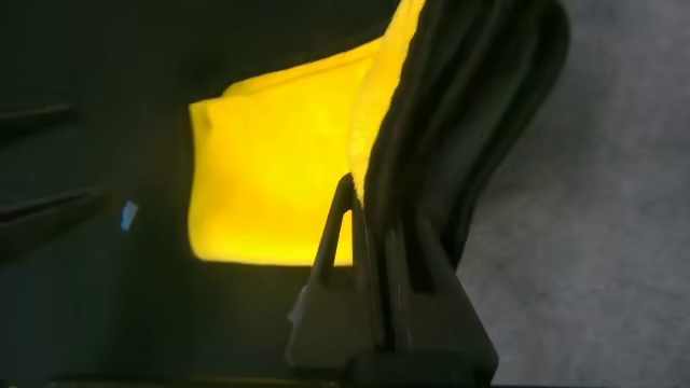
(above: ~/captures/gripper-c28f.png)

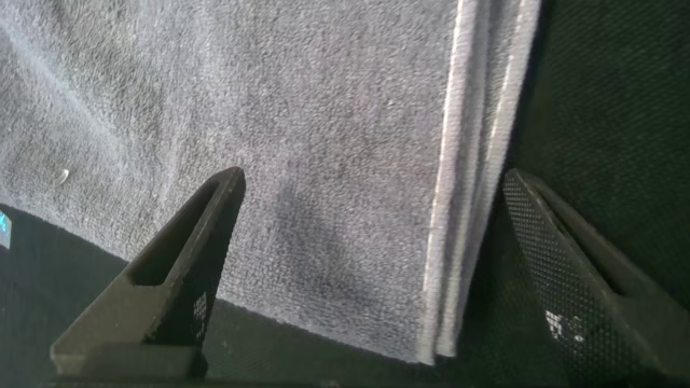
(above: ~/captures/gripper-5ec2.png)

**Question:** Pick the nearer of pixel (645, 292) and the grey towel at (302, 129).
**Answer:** pixel (645, 292)

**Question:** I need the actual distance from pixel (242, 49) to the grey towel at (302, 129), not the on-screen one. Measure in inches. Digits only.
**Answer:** 1.9

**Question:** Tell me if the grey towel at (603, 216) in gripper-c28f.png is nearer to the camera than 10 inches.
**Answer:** Yes.

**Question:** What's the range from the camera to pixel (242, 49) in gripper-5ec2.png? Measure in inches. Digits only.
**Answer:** 6.1

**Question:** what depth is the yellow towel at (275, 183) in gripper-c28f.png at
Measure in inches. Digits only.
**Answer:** 10.3

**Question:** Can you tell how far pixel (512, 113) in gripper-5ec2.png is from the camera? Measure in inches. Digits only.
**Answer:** 4.5

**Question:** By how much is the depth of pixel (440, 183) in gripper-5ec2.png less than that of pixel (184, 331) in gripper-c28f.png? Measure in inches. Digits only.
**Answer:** 6.4

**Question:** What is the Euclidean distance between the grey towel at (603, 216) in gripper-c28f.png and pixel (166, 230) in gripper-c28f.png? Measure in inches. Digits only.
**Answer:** 12.3

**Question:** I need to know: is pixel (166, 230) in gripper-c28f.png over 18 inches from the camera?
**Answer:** No.

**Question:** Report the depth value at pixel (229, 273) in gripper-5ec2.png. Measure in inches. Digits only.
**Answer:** 6.5

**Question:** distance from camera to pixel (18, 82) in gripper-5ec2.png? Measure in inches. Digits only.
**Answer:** 9.0

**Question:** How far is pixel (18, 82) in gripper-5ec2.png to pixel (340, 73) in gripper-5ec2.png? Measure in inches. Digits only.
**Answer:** 9.2

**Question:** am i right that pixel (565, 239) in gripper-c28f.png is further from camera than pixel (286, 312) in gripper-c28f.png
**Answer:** No.

